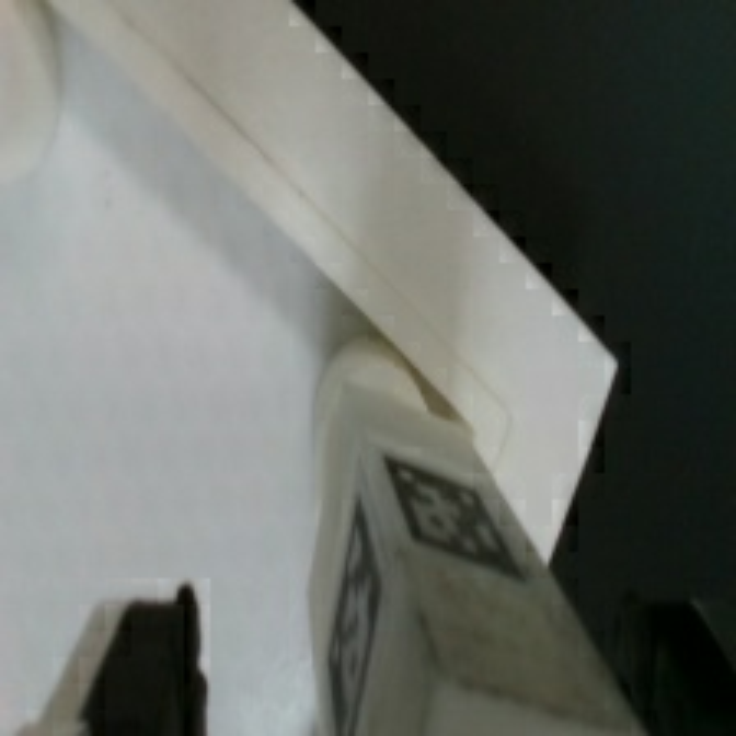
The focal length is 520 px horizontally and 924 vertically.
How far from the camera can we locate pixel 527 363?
129mm

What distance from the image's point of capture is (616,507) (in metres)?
0.17

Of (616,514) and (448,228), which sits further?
(616,514)

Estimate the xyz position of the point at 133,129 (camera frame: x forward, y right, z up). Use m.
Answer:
(0.139, -0.064, 0.035)

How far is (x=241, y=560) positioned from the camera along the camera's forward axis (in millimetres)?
155

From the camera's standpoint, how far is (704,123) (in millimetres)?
155

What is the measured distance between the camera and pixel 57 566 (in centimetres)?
15.1

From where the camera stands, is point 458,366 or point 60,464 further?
point 60,464

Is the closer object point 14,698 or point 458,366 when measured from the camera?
point 458,366

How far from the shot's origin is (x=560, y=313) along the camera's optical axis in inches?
5.04

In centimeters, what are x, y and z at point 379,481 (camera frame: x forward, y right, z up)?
(8.7, 0.1, -1.1)

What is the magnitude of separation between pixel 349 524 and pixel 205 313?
0.07 m

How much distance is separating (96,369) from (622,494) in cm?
15.9

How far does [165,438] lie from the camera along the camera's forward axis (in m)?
0.15

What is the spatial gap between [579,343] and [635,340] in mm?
43

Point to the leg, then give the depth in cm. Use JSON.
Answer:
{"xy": [428, 543], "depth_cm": 7.7}

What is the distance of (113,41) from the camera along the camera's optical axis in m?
0.11

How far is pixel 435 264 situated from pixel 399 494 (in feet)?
0.15
